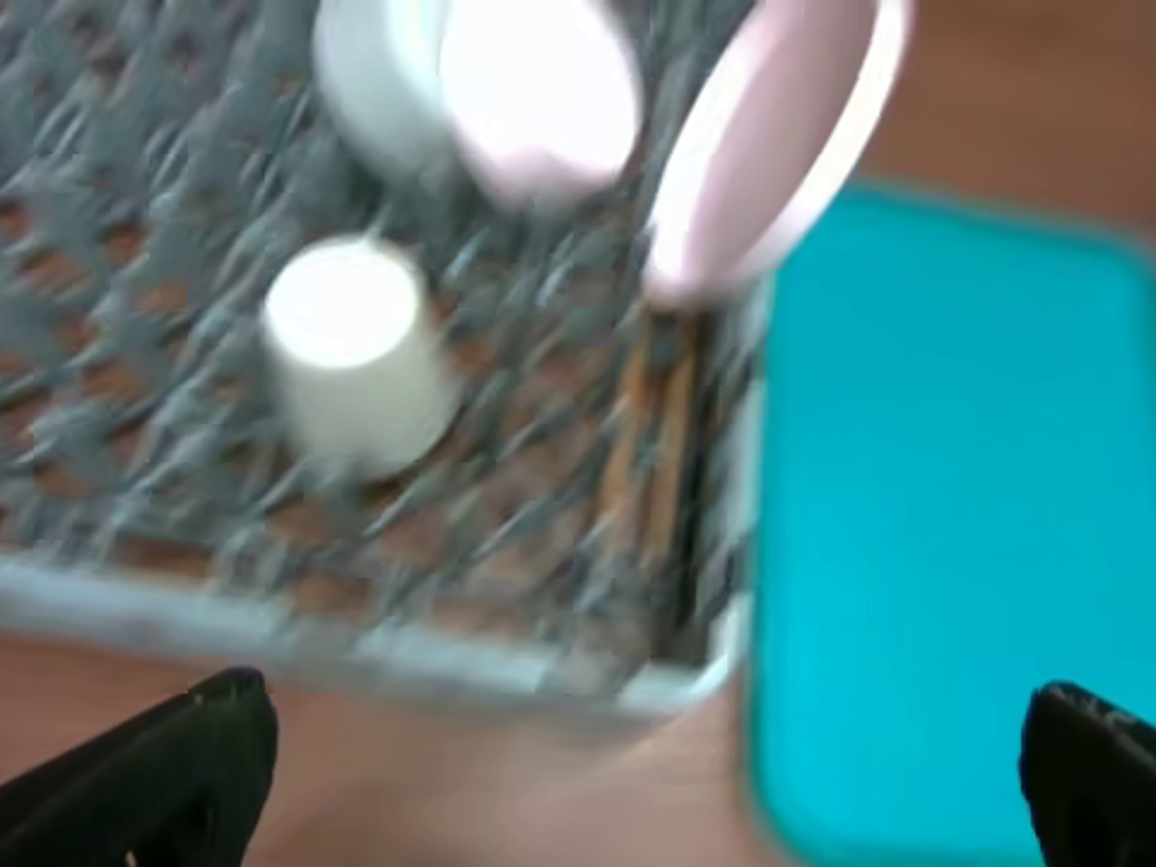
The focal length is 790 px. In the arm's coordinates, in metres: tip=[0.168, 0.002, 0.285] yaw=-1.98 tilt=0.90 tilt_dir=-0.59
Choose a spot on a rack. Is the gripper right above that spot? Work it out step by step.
Rack: pixel (27, 314)
Where the gripper would land: (501, 766)
Error right in the image ≈ -0.250 m
Error up in the image ≈ 0.201 m
Image right, in the arm's axes = (cos(yaw), sin(yaw)) = (cos(-1.98), sin(-1.98)) = (-0.398, -0.917)
Image up, in the arm's axes = (-sin(yaw), cos(yaw)) = (0.917, -0.398)
Move = error right × image right + error up × image up = -0.250 × (-0.398, -0.917) + 0.201 × (0.917, -0.398) = (0.284, 0.149) m
Goal = tip + move = (0.168, 0.002) + (0.284, 0.149) = (0.452, 0.151) m
Distance to move = √(0.284² + 0.149²) = 0.321 m
Lined up (within 0.02 m)? 0.321 ≥ 0.02, so no
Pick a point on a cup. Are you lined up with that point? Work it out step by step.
Cup: pixel (352, 374)
Where the gripper would land: (501, 766)
Error right in the image ≈ -0.075 m
Error up in the image ≈ 0.136 m
Image right, in the arm's axes = (cos(yaw), sin(yaw)) = (cos(-1.98), sin(-1.98)) = (-0.398, -0.917)
Image up, in the arm's axes = (-sin(yaw), cos(yaw)) = (0.917, -0.398)
Move = error right × image right + error up × image up = -0.075 × (-0.398, -0.917) + 0.136 × (0.917, -0.398) = (0.155, 0.015) m
Goal = tip + move = (0.168, 0.002) + (0.155, 0.015) = (0.323, 0.017) m
Distance to move = √(0.155² + 0.015²) = 0.156 m
Lined up (within 0.02 m)? 0.156 ≥ 0.02, so no
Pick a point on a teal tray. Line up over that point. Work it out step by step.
Teal tray: pixel (962, 531)
Where the gripper would land: (501, 766)
Error right in the image ≈ 0.252 m
Error up in the image ≈ 0.129 m
Image right, in the arm's axes = (cos(yaw), sin(yaw)) = (cos(-1.98), sin(-1.98)) = (-0.398, -0.917)
Image up, in the arm's axes = (-sin(yaw), cos(yaw)) = (0.917, -0.398)
Move = error right × image right + error up × image up = 0.252 × (-0.398, -0.917) + 0.129 × (0.917, -0.398) = (0.018, -0.282) m
Goal = tip + move = (0.168, 0.002) + (0.018, -0.282) = (0.186, -0.280) m
Distance to move = √(0.018² + (-0.282)²) = 0.283 m
Lined up to begin with (within 0.02 m)? 0.283 ≥ 0.02, so no
